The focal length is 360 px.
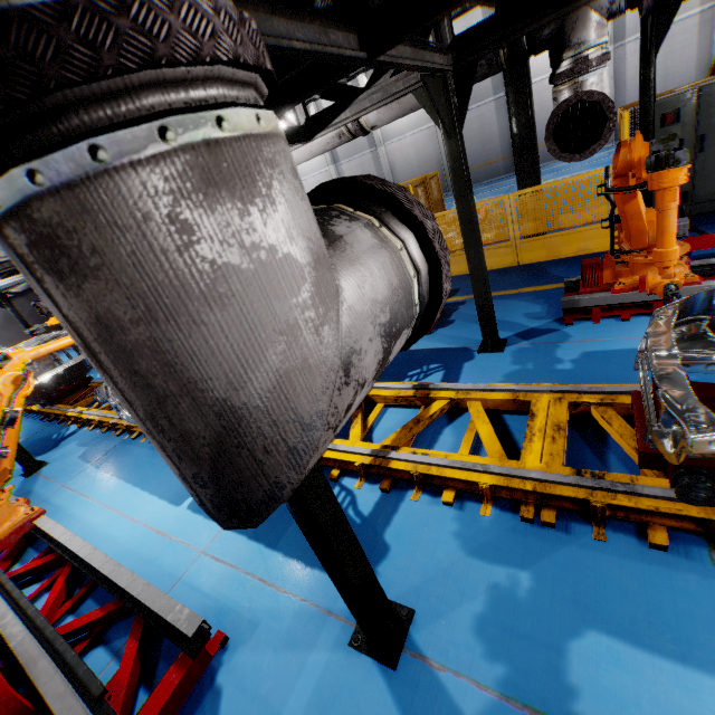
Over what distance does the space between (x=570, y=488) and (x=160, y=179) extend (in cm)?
319

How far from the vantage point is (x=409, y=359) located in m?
5.79

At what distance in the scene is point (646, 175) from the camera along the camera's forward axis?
329 centimetres

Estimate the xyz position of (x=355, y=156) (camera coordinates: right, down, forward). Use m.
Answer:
(-0.11, -13.75, 24.52)

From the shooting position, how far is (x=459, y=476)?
3168mm

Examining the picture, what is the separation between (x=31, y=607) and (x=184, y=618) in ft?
6.49

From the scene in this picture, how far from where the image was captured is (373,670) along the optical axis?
2.33 m

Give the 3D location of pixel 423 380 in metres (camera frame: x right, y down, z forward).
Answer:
(0.95, 0.33, 5.11)

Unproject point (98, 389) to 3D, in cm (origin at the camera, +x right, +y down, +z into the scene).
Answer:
(-441, 54, 610)

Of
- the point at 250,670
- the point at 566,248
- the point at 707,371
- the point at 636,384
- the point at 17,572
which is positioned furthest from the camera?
the point at 566,248

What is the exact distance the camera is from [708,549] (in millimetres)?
2301

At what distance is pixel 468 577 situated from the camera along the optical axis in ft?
8.64

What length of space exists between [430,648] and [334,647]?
68 cm

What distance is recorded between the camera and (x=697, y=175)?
6.75 metres

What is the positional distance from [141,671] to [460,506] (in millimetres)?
2887

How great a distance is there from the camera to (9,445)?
444 centimetres

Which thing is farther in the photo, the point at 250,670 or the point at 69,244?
the point at 250,670

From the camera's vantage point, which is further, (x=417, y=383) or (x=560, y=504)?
(x=417, y=383)

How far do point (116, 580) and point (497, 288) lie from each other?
7.13m

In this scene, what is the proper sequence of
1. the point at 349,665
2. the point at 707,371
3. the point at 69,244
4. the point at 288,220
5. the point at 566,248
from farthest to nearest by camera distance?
the point at 566,248, the point at 707,371, the point at 349,665, the point at 288,220, the point at 69,244

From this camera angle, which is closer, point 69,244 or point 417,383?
point 69,244

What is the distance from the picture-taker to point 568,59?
347 centimetres

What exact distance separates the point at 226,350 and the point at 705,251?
25.6 feet
